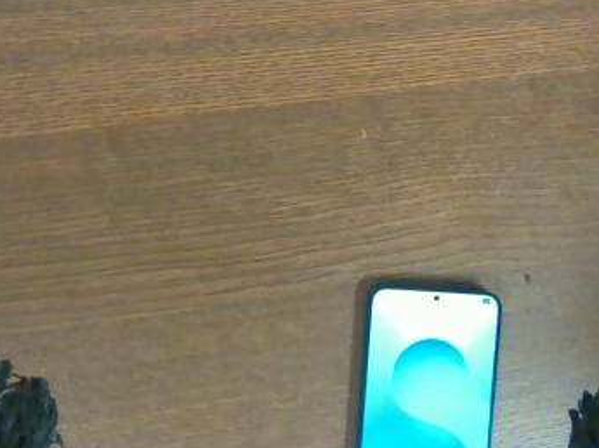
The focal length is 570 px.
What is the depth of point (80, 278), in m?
0.305
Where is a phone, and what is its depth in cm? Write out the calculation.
Position in the image: (426, 407)
Endpoints: (361, 405), (491, 415)
Size in the image = √((491 - 361)² + (415 - 405)²) = 130 px
Actual size ≈ 7.5 cm
Distance = focal length × actual size / size in the image = 570 × 7.5 / 130 = 32.9 cm
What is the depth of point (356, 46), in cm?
32.6
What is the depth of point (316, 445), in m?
0.317
